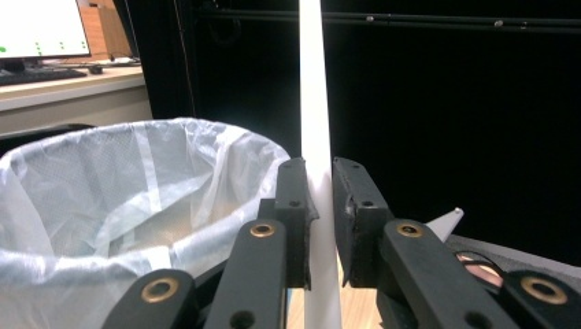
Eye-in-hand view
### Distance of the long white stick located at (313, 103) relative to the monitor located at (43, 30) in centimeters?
183.3 cm

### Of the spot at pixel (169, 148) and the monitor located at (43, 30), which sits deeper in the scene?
the monitor located at (43, 30)

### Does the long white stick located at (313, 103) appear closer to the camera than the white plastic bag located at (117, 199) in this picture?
yes

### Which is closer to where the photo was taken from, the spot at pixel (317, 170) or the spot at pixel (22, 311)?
the spot at pixel (317, 170)

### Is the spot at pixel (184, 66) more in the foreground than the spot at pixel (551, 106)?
no

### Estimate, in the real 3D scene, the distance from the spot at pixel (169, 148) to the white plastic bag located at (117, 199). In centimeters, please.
8.3 cm

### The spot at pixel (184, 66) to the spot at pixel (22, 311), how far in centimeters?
149.9 cm

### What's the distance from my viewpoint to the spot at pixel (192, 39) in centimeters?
145.8 cm

